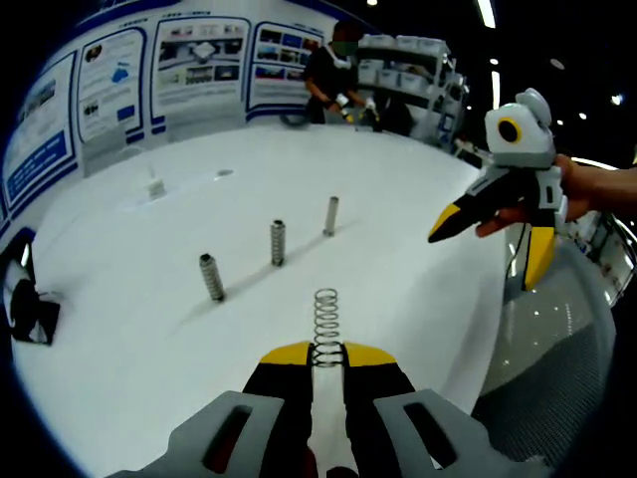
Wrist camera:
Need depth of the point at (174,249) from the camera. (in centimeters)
Roughly 23.7 cm from the viewpoint.
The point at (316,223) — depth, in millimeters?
Around 322 mm.
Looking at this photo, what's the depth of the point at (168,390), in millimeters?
It's roughly 110 mm from the lens.
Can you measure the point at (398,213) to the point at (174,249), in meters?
Around 0.384 m, point to point.
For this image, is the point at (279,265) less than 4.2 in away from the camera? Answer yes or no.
No.
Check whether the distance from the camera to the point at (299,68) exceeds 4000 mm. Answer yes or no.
No.
